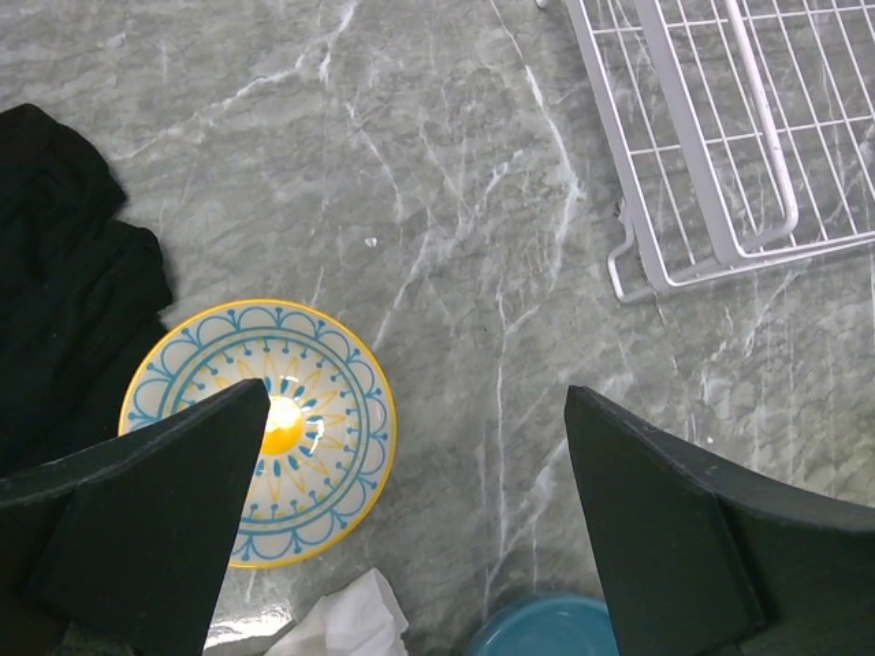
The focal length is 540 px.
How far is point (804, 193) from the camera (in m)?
0.407
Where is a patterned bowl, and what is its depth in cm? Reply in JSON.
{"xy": [326, 457], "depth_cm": 28.9}
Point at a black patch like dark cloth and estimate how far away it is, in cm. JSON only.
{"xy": [84, 283], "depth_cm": 26.0}
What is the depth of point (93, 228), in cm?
27.7
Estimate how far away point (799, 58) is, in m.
0.430
